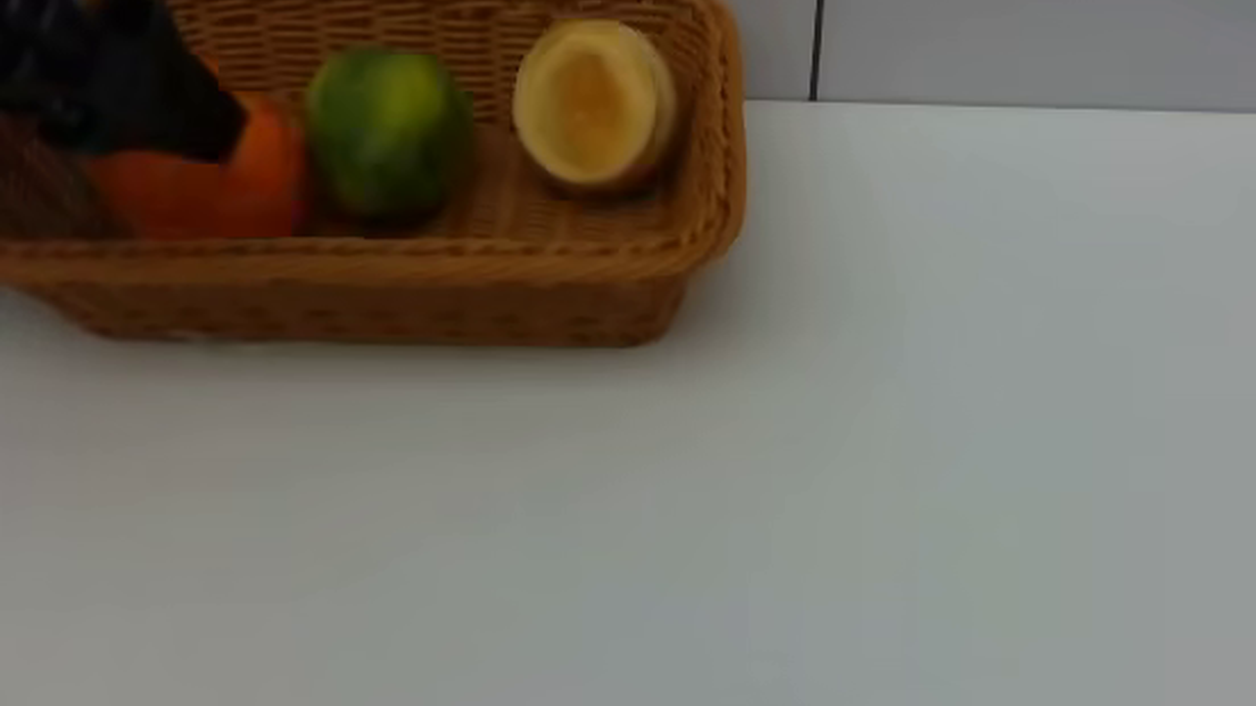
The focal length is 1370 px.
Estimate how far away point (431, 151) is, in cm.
55.0
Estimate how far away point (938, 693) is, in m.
0.430
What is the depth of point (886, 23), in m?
0.622
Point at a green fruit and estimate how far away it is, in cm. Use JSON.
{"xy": [392, 135], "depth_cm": 53.8}
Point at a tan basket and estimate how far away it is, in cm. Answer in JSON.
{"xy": [517, 263], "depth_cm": 47.0}
